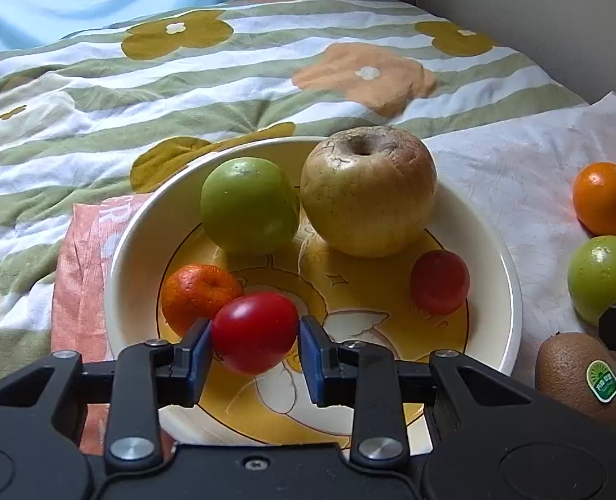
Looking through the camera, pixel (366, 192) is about 0.189 metres away.
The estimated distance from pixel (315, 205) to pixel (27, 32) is 1.402 metres.
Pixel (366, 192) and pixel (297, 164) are 0.076 metres apart.
